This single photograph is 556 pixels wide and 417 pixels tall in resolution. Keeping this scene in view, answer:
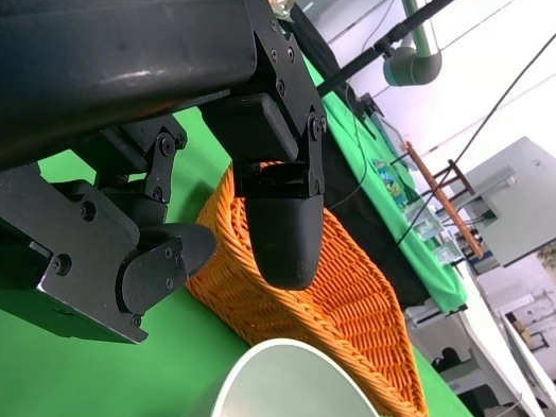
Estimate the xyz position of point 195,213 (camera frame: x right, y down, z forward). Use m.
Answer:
(-0.083, 0.005, 0.418)

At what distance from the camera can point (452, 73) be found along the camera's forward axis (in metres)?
1.86

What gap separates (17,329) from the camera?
8.71 inches

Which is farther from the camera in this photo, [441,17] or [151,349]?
[441,17]

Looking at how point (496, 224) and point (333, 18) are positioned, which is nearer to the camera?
point (496, 224)

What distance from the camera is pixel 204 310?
0.35 metres

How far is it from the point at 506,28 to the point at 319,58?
1.14m

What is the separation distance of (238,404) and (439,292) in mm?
860

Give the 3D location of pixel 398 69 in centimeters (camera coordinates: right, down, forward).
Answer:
(42.6, -49.3, 145.7)

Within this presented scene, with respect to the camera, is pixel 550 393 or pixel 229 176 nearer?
pixel 229 176

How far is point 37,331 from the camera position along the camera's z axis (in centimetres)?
22.9

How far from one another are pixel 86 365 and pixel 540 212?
4.808ft

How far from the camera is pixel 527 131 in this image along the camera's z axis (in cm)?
191.6

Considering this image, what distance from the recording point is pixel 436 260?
40.79 inches

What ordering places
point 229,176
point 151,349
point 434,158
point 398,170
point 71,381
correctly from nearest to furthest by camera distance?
1. point 71,381
2. point 151,349
3. point 229,176
4. point 398,170
5. point 434,158

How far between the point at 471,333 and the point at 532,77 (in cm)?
122.7

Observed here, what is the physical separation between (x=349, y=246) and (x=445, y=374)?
3.578 feet

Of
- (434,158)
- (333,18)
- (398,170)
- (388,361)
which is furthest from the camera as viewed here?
(434,158)

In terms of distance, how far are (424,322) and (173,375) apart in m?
0.96

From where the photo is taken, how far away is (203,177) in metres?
0.47

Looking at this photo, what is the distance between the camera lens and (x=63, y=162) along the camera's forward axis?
30.6 centimetres

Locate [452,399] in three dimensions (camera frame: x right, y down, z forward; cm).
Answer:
(31.5, 34.5, 76.3)

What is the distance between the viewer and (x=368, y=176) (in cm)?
94.7
